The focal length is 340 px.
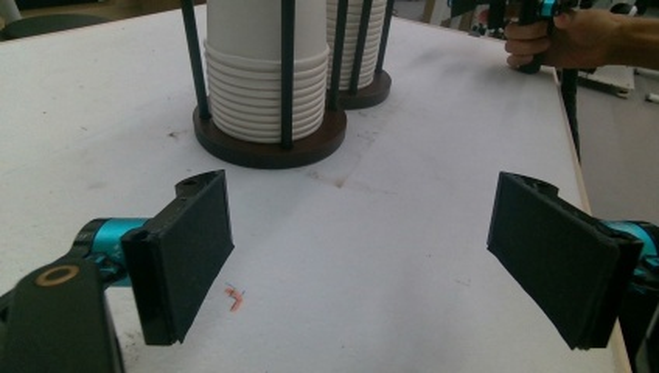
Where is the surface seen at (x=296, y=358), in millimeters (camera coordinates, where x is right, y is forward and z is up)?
(-12, 122, -62)

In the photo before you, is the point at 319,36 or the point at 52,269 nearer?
the point at 52,269

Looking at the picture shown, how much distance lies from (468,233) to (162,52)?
34.4cm

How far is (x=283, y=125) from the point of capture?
0.200 meters

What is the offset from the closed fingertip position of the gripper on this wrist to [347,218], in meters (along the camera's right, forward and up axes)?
(0.000, 0.070, -0.010)

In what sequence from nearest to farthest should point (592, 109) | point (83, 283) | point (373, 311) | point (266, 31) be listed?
point (83, 283), point (373, 311), point (266, 31), point (592, 109)

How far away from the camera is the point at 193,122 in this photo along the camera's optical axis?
0.745 feet

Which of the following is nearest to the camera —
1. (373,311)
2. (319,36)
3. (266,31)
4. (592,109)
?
(373,311)

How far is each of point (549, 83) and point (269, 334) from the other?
1.453 feet

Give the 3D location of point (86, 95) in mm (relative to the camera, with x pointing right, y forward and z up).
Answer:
(-189, 260, 71)

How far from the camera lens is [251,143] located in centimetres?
20.9

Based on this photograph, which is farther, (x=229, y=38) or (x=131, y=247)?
(x=229, y=38)

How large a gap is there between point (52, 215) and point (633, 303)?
0.218 m

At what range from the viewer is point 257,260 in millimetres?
154

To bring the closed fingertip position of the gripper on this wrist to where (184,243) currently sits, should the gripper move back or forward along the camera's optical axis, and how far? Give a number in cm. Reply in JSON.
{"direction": "back", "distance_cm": 3.7}

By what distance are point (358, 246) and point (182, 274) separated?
0.105 meters

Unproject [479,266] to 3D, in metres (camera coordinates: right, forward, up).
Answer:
(0.074, 0.167, -0.040)

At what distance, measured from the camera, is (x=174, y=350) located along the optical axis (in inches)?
4.69

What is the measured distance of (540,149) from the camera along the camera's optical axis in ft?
0.888

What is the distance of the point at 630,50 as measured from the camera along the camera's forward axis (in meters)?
0.373

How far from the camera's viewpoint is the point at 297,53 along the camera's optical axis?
183 mm

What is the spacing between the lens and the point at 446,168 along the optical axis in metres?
0.234

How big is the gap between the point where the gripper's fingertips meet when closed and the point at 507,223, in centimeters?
4.5

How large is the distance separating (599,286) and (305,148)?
168mm

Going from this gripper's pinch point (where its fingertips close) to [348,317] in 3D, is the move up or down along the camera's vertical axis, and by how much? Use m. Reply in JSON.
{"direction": "down", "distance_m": 0.046}

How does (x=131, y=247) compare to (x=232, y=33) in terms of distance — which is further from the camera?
(x=232, y=33)

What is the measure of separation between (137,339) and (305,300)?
6.3cm
